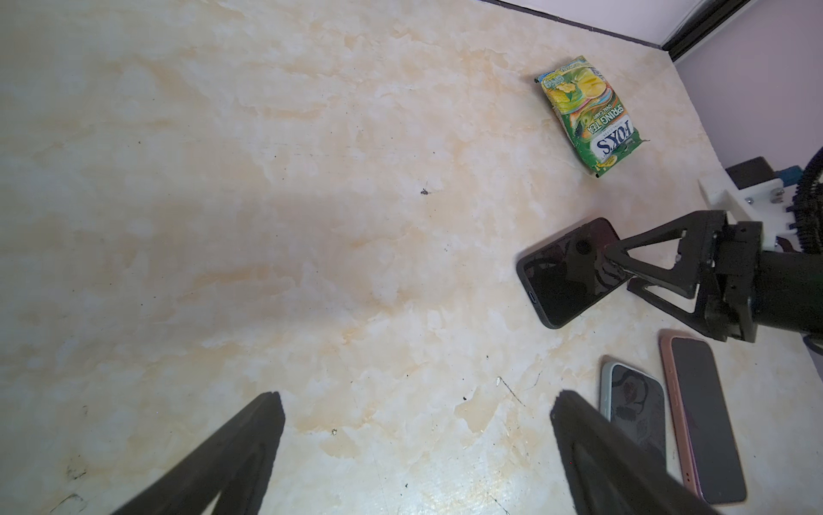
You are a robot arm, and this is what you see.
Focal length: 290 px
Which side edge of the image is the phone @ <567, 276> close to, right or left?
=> Right
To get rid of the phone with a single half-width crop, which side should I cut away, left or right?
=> Right
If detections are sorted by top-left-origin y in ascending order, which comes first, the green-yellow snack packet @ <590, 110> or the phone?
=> The green-yellow snack packet
